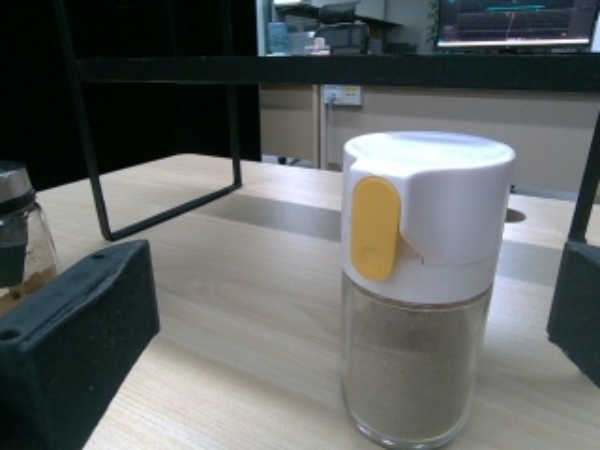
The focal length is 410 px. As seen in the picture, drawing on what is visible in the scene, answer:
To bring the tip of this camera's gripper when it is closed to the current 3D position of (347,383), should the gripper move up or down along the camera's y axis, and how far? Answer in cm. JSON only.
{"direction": "down", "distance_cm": 7.6}

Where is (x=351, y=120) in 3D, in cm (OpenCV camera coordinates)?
(24.0, -48.2, 188.2)

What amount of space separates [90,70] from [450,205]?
383mm

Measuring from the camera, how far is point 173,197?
58.7cm

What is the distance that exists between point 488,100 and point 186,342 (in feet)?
5.296

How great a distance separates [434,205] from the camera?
14.9cm

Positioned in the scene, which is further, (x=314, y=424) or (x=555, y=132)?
(x=555, y=132)

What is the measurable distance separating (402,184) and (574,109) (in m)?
1.634

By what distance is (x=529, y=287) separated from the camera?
32.4 centimetres

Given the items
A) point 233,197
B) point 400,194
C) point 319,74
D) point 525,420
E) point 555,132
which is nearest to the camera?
point 400,194

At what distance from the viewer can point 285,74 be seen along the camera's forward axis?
30.0cm

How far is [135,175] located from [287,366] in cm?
56.5

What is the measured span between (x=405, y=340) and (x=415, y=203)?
6.4 cm

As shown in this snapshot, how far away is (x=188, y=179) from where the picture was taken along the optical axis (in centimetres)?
68.0

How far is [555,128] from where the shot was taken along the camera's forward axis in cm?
146.2

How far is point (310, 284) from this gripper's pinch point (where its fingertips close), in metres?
0.235

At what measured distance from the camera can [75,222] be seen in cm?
50.0

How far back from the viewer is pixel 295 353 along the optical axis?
264mm

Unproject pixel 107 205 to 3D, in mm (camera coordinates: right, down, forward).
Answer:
(-258, -27, 557)

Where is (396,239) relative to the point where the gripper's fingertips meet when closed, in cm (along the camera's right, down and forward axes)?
(2.4, -0.1, 4.2)

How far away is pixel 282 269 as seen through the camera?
0.371 m

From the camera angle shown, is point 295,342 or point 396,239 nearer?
point 396,239

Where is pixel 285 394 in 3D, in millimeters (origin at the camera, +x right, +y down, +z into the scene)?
(-8, 96, 230)

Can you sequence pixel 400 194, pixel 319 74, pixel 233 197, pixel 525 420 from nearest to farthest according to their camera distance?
pixel 400 194 < pixel 525 420 < pixel 319 74 < pixel 233 197

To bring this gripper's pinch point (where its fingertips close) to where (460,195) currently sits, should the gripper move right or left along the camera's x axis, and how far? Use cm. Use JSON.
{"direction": "right", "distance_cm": 4.6}

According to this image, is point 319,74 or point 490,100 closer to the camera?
point 319,74

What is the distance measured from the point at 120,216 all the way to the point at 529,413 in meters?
0.476
